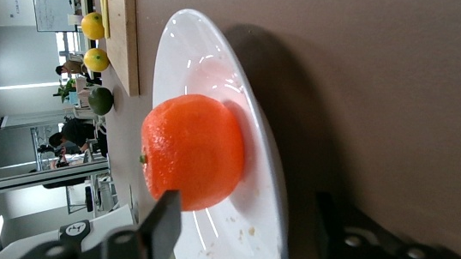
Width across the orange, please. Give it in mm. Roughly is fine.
Around 62 millimeters

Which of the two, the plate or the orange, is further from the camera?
The orange

